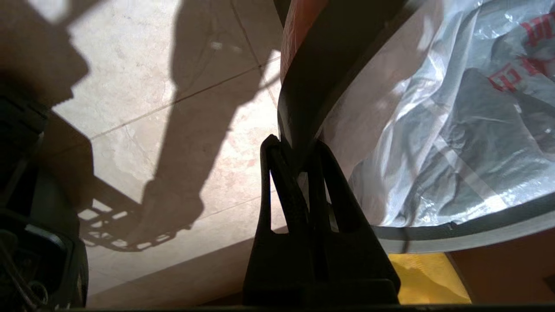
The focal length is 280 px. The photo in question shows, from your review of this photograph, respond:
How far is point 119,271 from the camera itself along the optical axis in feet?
2.48

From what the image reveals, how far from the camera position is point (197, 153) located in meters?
0.49

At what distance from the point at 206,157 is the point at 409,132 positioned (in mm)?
381

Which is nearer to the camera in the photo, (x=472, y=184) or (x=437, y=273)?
(x=472, y=184)

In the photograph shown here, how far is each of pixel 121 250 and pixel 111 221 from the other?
0.14m

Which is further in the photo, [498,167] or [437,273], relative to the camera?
[437,273]

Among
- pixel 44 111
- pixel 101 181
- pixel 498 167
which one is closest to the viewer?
pixel 498 167

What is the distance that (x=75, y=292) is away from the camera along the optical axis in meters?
0.30

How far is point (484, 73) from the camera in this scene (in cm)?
19.0

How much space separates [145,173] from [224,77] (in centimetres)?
24.0

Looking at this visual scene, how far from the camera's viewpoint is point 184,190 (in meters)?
0.56

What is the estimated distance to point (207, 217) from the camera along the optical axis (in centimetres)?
65.2

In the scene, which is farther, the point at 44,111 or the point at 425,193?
the point at 44,111

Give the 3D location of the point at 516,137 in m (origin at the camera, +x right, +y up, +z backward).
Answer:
(0.157, 0.013, -0.184)

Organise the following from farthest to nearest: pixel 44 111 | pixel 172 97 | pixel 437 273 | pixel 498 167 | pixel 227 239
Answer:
1. pixel 227 239
2. pixel 437 273
3. pixel 172 97
4. pixel 44 111
5. pixel 498 167

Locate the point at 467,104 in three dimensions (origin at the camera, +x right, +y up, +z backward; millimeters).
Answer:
(133, 37, -197)

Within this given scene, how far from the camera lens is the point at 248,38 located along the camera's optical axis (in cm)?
36.2

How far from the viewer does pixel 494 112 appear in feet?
0.62

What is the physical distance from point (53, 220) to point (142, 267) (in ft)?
1.47

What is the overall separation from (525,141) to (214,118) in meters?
0.37

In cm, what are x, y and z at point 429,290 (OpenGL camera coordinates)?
(30.7, -26.9, -56.5)

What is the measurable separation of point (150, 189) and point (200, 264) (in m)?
0.39

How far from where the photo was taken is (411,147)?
197 millimetres
